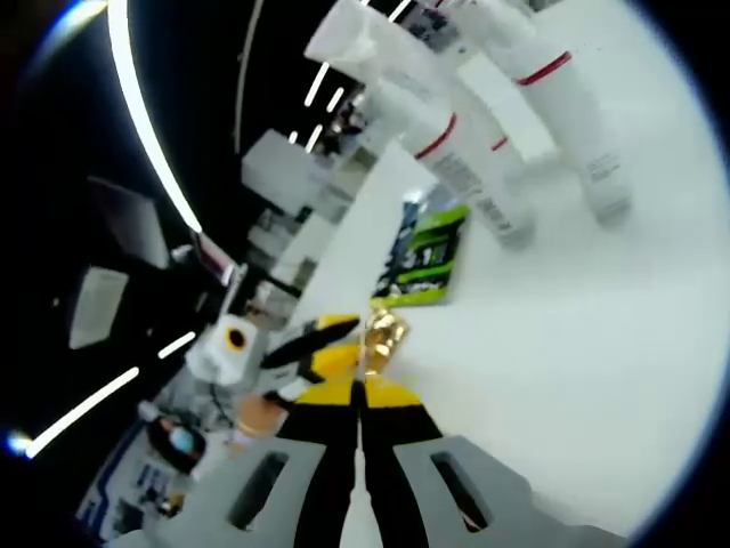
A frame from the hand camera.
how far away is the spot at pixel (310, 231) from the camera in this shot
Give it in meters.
2.081 m

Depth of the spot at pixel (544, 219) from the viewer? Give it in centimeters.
10.2 cm

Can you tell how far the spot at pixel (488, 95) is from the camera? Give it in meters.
0.237 m

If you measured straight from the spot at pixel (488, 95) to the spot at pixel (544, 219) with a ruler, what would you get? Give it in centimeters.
27.3 cm

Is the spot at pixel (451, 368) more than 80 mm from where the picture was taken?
Yes

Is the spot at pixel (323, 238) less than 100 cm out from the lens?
No

